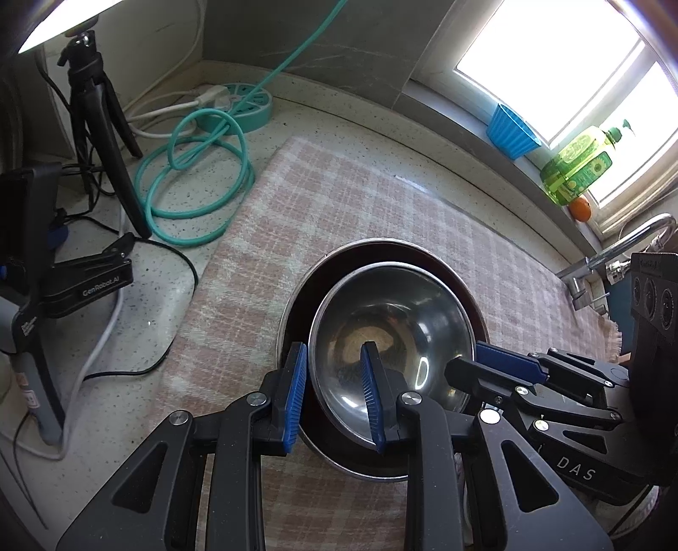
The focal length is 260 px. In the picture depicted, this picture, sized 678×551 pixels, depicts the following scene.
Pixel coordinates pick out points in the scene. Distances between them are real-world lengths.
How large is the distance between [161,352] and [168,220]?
0.133 m

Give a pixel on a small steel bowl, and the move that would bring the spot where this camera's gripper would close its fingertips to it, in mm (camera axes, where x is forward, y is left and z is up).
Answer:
[394,322], offset (39, -40, 7)

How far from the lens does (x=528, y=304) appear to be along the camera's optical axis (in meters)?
0.296

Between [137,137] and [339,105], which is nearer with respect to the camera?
[137,137]

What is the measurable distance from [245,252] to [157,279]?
9.4cm

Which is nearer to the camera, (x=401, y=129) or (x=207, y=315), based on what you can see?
(x=207, y=315)

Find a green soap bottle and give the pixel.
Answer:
[580,170]

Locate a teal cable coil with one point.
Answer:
[195, 182]

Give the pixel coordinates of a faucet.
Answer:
(627,242)

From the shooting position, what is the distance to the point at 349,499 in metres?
0.153

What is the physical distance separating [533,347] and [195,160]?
49.9 cm

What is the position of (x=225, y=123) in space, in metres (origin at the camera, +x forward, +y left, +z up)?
(0.269, 0.140, 0.204)

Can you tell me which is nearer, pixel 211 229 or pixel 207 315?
pixel 207 315

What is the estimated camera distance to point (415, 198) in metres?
0.298

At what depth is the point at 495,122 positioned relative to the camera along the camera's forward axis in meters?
0.340

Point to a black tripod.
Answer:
(101, 119)

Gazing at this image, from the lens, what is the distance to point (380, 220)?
0.856 feet

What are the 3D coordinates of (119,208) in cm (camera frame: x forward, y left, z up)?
(20.6, 23.7, 8.1)

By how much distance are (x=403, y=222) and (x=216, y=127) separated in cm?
25.9

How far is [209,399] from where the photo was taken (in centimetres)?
15.6

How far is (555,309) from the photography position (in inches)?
12.79

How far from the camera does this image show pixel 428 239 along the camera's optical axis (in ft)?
0.896

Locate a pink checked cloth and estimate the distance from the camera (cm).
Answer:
(339, 191), 26.0 cm
